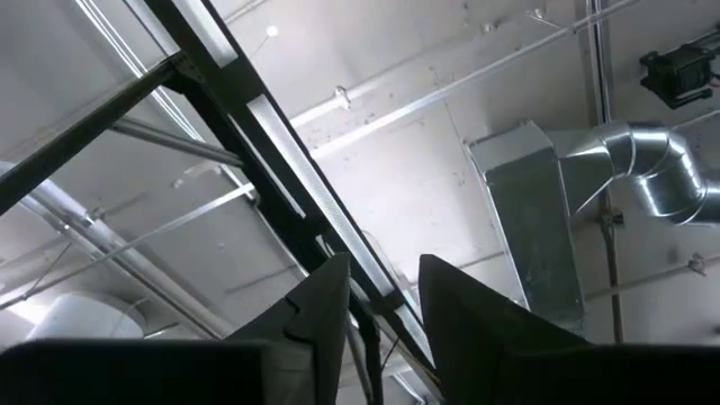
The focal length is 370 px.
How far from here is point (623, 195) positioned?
228.1 centimetres

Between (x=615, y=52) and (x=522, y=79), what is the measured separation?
16.99 inches

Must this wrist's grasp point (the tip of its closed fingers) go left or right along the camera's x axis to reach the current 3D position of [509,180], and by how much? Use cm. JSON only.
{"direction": "right", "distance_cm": 76.0}

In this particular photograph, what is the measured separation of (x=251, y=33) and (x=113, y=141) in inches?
41.66

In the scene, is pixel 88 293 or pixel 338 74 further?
pixel 88 293

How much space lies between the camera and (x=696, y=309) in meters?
2.84

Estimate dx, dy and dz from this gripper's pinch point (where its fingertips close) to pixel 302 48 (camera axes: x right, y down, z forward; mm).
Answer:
(-294, -783, 1681)

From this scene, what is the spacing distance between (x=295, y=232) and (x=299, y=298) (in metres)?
0.81

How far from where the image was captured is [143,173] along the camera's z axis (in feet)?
7.28

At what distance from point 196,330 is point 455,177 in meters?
2.63

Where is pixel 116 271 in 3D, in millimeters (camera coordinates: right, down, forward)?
(-1881, 521, 2797)

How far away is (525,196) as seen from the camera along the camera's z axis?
6.328 ft

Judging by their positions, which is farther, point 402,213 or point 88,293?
point 88,293

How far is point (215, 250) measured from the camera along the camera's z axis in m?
2.72

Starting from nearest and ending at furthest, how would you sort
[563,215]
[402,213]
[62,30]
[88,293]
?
1. [62,30]
2. [563,215]
3. [402,213]
4. [88,293]

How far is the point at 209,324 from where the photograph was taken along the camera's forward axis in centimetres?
323.8

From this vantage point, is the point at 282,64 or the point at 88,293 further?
the point at 88,293

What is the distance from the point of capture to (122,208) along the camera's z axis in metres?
2.40

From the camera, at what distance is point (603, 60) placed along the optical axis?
1772mm

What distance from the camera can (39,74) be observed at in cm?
169.0

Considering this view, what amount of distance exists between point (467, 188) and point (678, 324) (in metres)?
2.29

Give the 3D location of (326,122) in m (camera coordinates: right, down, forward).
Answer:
(-0.185, -0.463, 2.055)

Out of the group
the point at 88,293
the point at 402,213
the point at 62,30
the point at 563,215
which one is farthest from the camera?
the point at 88,293

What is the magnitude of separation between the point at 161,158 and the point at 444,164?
1.69 m

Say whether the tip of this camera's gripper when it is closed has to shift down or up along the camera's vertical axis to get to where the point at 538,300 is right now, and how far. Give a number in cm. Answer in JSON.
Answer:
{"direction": "down", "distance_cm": 62.6}

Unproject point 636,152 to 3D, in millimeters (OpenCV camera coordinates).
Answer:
(1336, -251, 1745)

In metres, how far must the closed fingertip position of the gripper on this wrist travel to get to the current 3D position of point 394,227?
2.43
